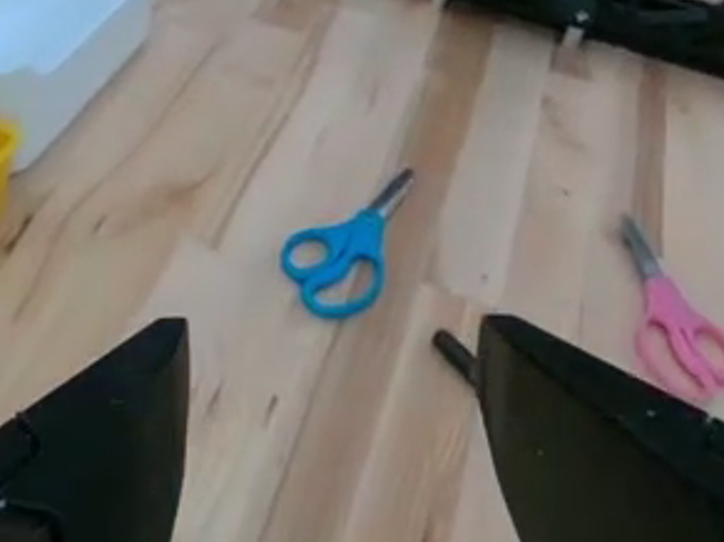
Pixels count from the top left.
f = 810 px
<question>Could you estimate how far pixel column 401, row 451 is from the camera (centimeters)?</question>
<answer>38.6 cm</answer>
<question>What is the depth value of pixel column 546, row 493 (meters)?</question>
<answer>0.091 m</answer>
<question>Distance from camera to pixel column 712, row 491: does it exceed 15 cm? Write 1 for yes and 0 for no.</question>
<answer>0</answer>
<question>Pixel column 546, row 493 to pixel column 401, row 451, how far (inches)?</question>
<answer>11.8 in</answer>
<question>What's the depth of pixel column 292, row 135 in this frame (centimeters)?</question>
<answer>50.7 cm</answer>
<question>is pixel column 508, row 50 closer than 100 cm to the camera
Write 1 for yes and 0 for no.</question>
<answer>1</answer>
